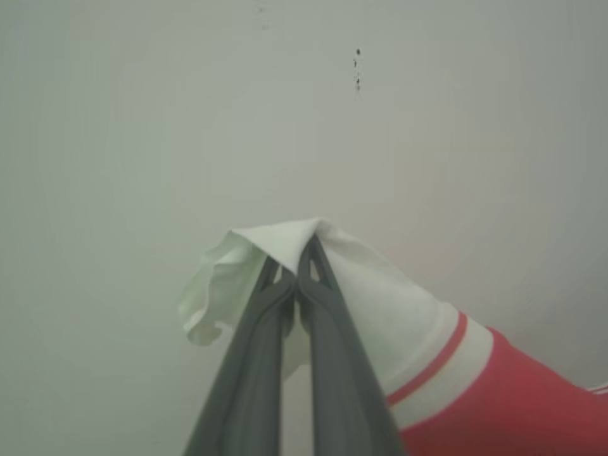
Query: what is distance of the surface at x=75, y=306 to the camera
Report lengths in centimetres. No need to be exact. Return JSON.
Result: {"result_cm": 30}
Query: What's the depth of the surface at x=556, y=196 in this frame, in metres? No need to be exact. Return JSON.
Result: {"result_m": 0.32}
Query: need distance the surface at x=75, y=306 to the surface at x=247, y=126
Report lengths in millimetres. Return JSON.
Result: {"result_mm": 240}
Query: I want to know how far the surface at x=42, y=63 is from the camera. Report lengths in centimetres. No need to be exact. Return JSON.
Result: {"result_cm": 30}
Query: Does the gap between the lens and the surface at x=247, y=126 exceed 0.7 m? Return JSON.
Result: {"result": false}
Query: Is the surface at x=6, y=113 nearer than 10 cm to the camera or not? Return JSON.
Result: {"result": false}
